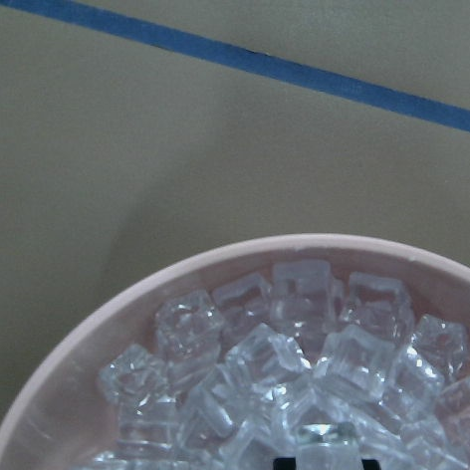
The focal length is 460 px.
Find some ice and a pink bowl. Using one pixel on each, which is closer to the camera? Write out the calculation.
Ice: pixel (377, 306), depth ≈ 18.0 cm
Pink bowl: pixel (59, 422), depth ≈ 15.4 cm
Compare the depths: 15.4 < 18.0
Answer: pink bowl
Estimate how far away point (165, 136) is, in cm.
21.9
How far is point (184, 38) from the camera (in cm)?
21.5
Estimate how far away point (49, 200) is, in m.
0.22
